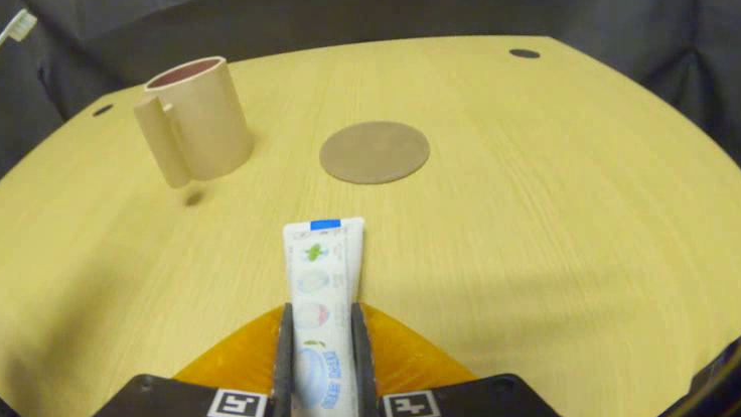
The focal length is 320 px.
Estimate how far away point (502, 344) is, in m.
0.122
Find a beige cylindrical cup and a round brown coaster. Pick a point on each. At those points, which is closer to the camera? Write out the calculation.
Beige cylindrical cup: pixel (190, 117), depth ≈ 24.4 cm
Round brown coaster: pixel (374, 152), depth ≈ 28.0 cm
Comparison: 24.4 < 28.0
Answer: beige cylindrical cup
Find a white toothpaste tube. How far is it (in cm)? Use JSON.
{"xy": [320, 243], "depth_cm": 16.6}
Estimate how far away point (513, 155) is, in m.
0.244
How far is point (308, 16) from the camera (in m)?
0.577
